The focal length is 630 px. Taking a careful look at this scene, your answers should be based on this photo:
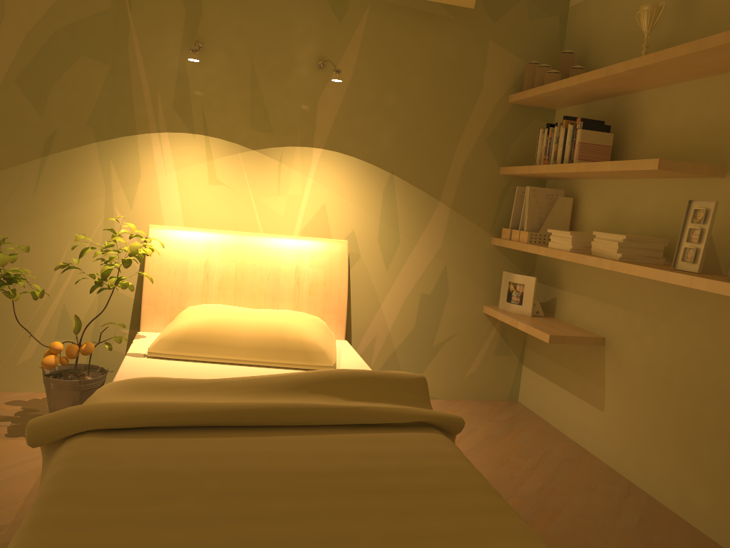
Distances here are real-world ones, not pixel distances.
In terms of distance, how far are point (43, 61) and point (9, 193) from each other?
25.5 inches

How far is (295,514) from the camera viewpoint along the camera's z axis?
1.39m

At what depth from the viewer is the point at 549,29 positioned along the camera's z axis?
3.55 m

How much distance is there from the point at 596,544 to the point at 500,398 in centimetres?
159

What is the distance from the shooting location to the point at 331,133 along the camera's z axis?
11.0 ft

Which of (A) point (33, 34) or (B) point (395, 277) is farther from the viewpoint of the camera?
(B) point (395, 277)

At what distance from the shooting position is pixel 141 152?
10.3ft

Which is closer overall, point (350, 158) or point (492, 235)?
point (350, 158)

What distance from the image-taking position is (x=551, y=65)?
3.59 metres

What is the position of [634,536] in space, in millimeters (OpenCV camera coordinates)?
(983, 960, 2310)

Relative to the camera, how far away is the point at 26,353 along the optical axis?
3.15m

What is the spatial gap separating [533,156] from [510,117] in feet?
0.87

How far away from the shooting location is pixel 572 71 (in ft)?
10.6

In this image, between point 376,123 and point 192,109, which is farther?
point 376,123

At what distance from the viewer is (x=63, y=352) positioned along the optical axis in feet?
10.5

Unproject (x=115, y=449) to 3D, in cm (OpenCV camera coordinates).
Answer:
(-64, 45, 163)

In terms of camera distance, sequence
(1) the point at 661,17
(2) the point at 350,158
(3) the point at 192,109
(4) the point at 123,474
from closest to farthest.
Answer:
(4) the point at 123,474, (1) the point at 661,17, (3) the point at 192,109, (2) the point at 350,158

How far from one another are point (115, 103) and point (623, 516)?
9.56 feet

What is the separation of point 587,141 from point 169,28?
209 cm

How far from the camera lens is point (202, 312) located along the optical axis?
2.85 m

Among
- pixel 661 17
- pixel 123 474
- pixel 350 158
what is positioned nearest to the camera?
pixel 123 474

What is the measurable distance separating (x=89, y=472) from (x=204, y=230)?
6.12 feet

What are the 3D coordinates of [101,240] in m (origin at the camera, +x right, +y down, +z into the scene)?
(-1.32, -0.17, 3.16)
